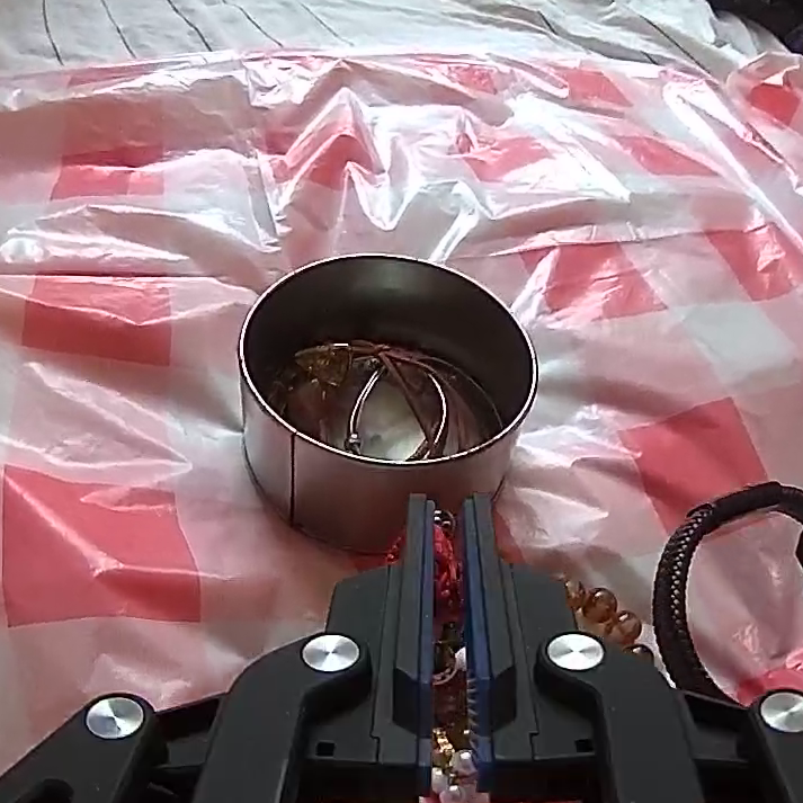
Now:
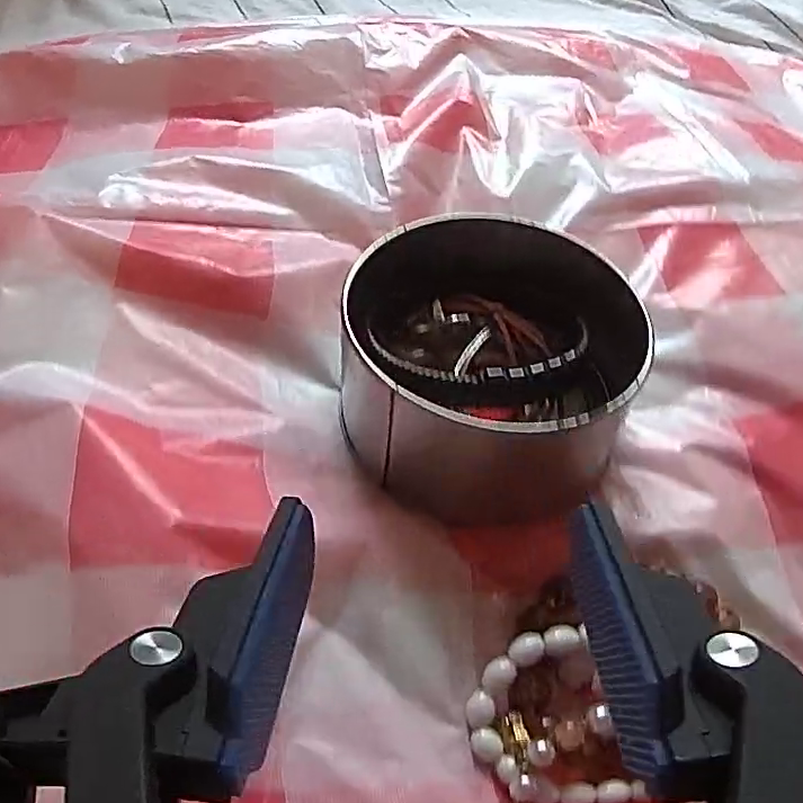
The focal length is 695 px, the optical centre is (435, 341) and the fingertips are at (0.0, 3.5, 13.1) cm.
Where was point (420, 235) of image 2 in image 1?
[308, 277]
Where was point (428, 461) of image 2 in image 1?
[329, 496]
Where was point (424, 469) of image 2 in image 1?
[326, 504]
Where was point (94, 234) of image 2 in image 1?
out of view
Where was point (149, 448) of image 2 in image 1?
[68, 502]
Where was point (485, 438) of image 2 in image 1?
[380, 471]
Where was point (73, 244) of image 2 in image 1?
out of view
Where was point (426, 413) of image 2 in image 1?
[322, 452]
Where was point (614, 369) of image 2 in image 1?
[502, 395]
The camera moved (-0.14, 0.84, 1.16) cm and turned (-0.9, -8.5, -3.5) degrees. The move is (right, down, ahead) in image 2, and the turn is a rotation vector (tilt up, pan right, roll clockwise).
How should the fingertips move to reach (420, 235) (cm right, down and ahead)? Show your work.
Match in image 1: (308, 277)
Lens distortion: small
Corrected for the turn = (308, 277) rotated by (0.9, 8.5, 3.5) degrees = (417, 263)
Parallax in y = 263 − 235 = 28 px
Pixels from centre = 263 − 341 = -78 px
Depth = (focal length × move down − pixels from centre × move ahead) ÷ parallax = (695 × 0.84 − (-78) × 1.16) ÷ 28 = (583.8 − (-90.48)) ÷ 28 = 674.28 ÷ 28 = 24.1 cm
Right of the camera = (x − centre x) × depth ÷ focal length = (420 − 435) × 24.1 ÷ 695 = -0.5 cm
Down from the camera = (y − centre y) × depth ÷ focal length = (235 − 341) × 24.1 ÷ 695 = -3.7 cm
Offset = (right, down, depth) − fingertips = (-0.5, -3.7, 24.1) − (0.0, 3.5, 13.1) = (-0.5, -7.2, 11.0) cm
Between the fingers? no
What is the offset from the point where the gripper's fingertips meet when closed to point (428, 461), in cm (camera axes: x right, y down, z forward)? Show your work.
Match in image 1: (329, 496)
Lens distortion: too large to triangulate
Depth by eye ≈ 19.8 cm
Right of the camera = (x − centre x) × depth ÷ focal length = (428 − 435) × 19.8 ÷ 695 = -0.2 cm
Down from the camera = (y − centre y) × depth ÷ focal length = (461 − 341) × 19.8 ÷ 695 = 3.4 cm
Offset = (right, down, depth) − fingertips = (-0.2, 3.4, 19.8) − (0.0, 3.5, 13.1) = (-0.2, -0.1, 6.7) cm
Between the fingers? no
